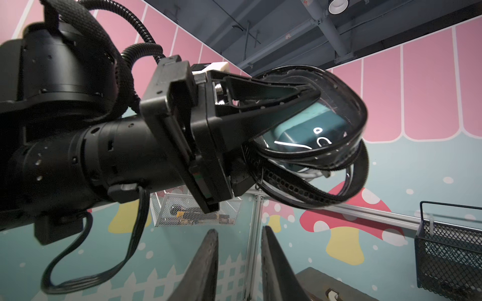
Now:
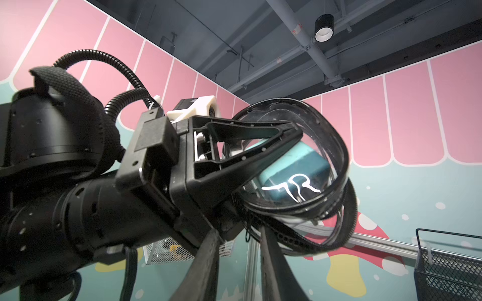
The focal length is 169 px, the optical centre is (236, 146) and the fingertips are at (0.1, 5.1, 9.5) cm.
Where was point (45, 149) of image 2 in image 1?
[56, 86]
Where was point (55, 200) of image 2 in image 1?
[70, 137]
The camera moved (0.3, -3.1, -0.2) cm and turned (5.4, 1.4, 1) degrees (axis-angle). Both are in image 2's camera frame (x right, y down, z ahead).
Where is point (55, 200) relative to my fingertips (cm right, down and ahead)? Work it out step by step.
Same point in image 1: (70, 137)
Lens distortion: small, but non-square pixels can throw off triangulation
Depth ≈ 10.8 cm
Right of the camera ≈ -11.7 cm
Down from the camera ≈ 3.3 cm
From the fingertips = (right, down, depth) − fingertips = (-11.7, 3.3, 10.8) − (0.1, 5.1, 9.5) = (-11.8, -1.8, 1.3) cm
If I closed now, would that point be between the fingertips? no
